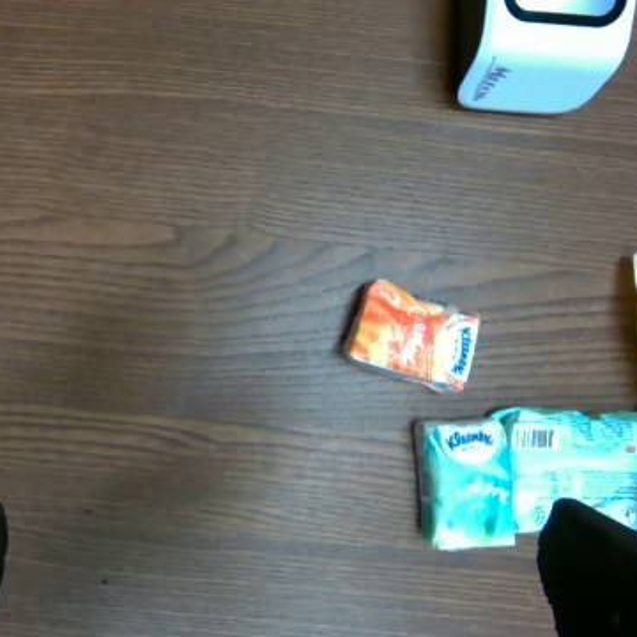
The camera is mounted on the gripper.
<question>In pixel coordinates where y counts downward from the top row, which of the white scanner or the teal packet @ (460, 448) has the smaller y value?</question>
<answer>The white scanner.</answer>
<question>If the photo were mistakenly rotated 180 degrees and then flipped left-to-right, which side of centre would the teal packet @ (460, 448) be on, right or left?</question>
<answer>Right.</answer>
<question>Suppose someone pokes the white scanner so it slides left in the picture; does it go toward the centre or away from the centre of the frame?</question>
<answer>Toward the centre.</answer>
